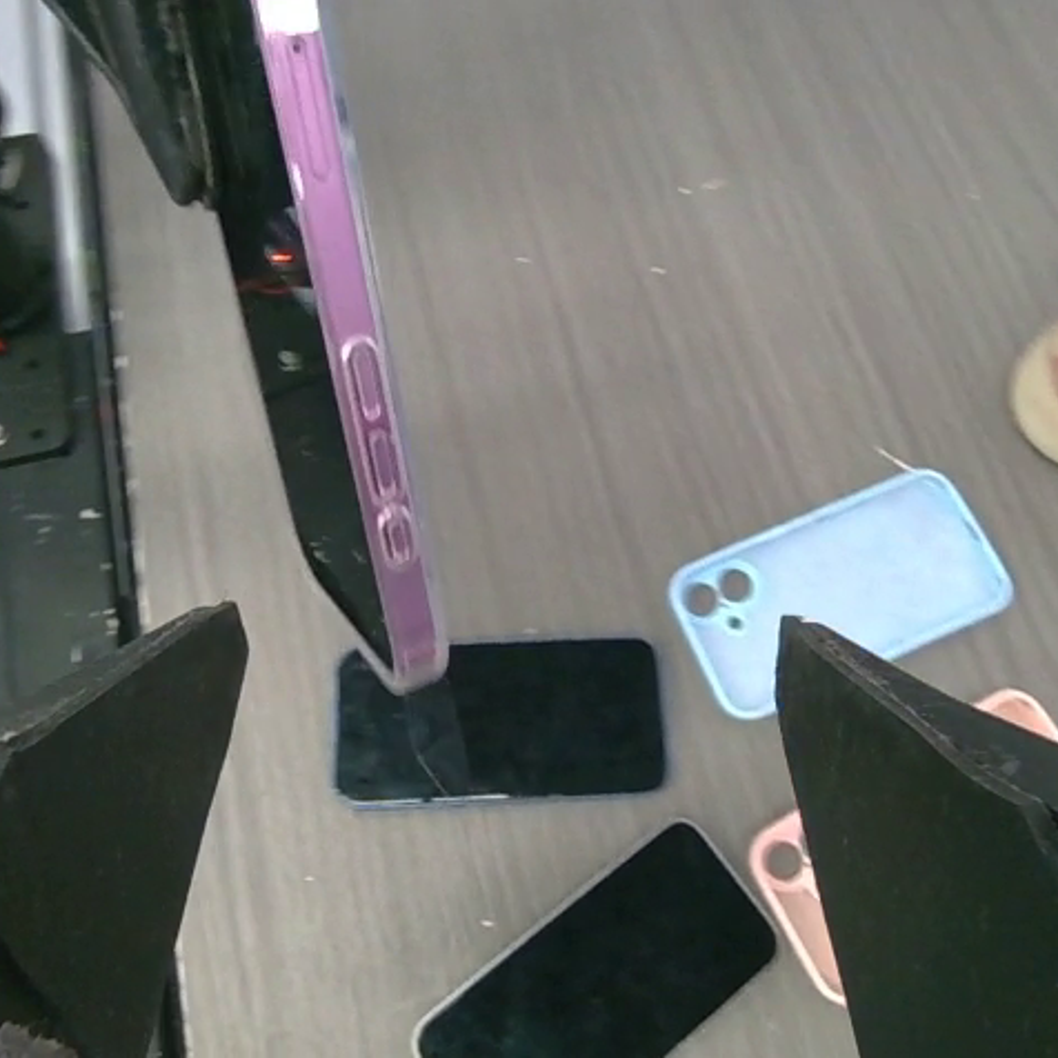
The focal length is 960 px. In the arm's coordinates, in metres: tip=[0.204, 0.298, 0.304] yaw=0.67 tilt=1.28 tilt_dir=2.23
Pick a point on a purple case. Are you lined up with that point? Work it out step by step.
Purple case: pixel (325, 178)
Going straight down, the gripper lands at: (499, 824)
Error right in the image ≈ -0.028 m
Error up in the image ≈ 0.064 m
Image right, in the arm's axes = (cos(yaw), sin(yaw)) = (cos(0.67), sin(0.67)) = (0.784, 0.621)
Image up, in the arm's axes = (-sin(yaw), cos(yaw)) = (-0.621, 0.784)
Move = error right × image right + error up × image up = -0.028 × (0.784, 0.621) + 0.064 × (-0.621, 0.784) = (-0.062, 0.033) m
Target = tip + move = (0.204, 0.298) + (-0.062, 0.033) = (0.142, 0.331) m
Length of the move = √((-0.062)² + 0.033²) = 0.070 m
Lined up (within 0.02 m)? 0.070 ≥ 0.02, so no
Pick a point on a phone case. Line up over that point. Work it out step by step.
Phone case: pixel (776, 856)
Going straight down, the gripper lands at: (499, 824)
Error right in the image ≈ 0.120 m
Error up in the image ≈ -0.013 m
Image right, in the arm's axes = (cos(yaw), sin(yaw)) = (cos(0.67), sin(0.67)) = (0.784, 0.621)
Image up, in the arm's axes = (-sin(yaw), cos(yaw)) = (-0.621, 0.784)
Move = error right × image right + error up × image up = 0.120 × (0.784, 0.621) + (-0.013) × (-0.621, 0.784) = (0.102, 0.064) m
Target = tip + move = (0.204, 0.298) + (0.102, 0.064) = (0.306, 0.362) m
Length of the move = √(0.102² + 0.064²) = 0.120 m
Lined up before moving (within 0.02 m)? 0.120 ≥ 0.02, so no
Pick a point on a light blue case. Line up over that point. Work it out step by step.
Light blue case: pixel (881, 567)
Going straight down, the gripper lands at: (499, 824)
Error right in the image ≈ 0.180 m
Error up in the image ≈ 0.118 m
Image right, in the arm's axes = (cos(yaw), sin(yaw)) = (cos(0.67), sin(0.67)) = (0.784, 0.621)
Image up, in the arm's axes = (-sin(yaw), cos(yaw)) = (-0.621, 0.784)
Move = error right × image right + error up × image up = 0.180 × (0.784, 0.621) + 0.118 × (-0.621, 0.784) = (0.068, 0.204) m
Target = tip + move = (0.204, 0.298) + (0.068, 0.204) = (0.272, 0.502) m
Length of the move = √(0.068² + 0.204²) = 0.215 m
Lined up before moving (within 0.02 m)? 0.215 ≥ 0.02, so no
